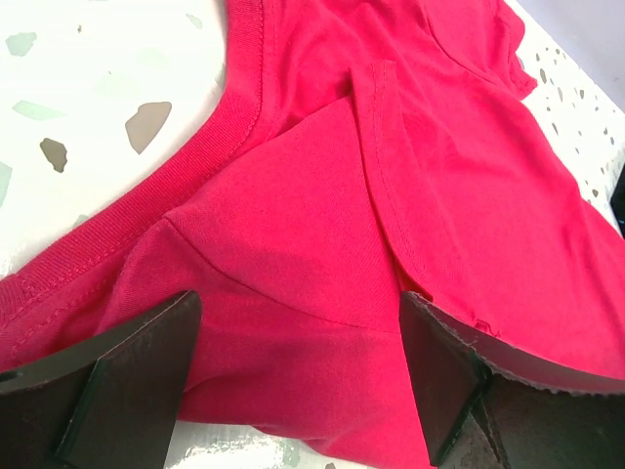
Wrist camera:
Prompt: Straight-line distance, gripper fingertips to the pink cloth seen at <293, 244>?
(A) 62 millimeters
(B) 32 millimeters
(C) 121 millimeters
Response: (B) 32 millimeters

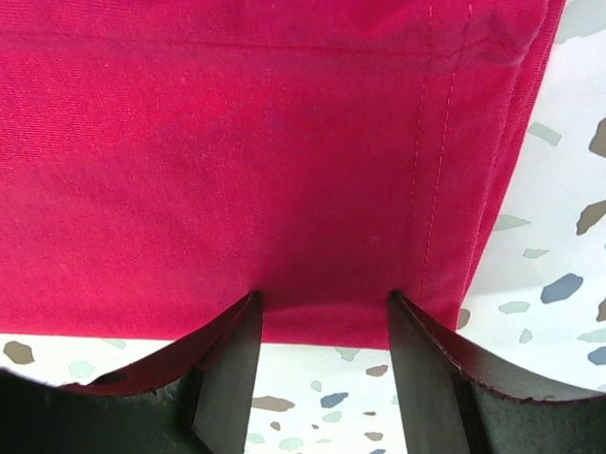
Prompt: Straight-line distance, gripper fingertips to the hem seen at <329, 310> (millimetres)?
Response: 4 millimeters.

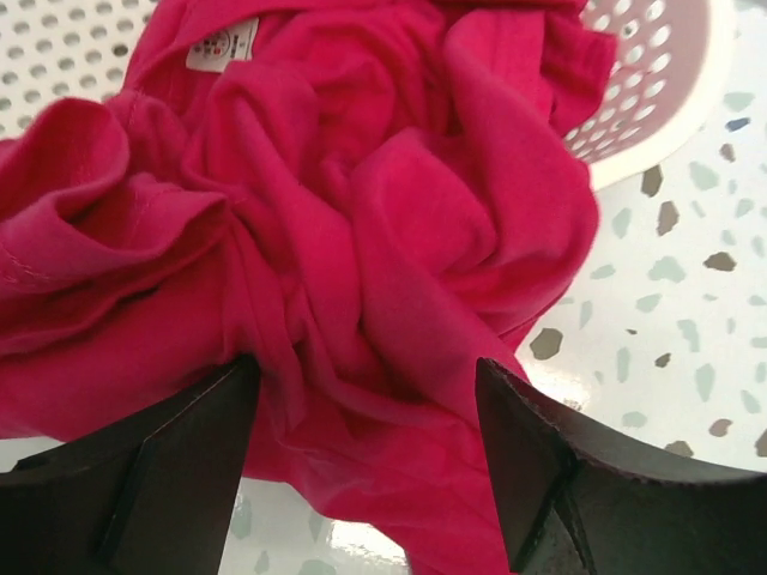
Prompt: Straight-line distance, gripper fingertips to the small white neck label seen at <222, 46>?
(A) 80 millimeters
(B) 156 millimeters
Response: (B) 156 millimeters

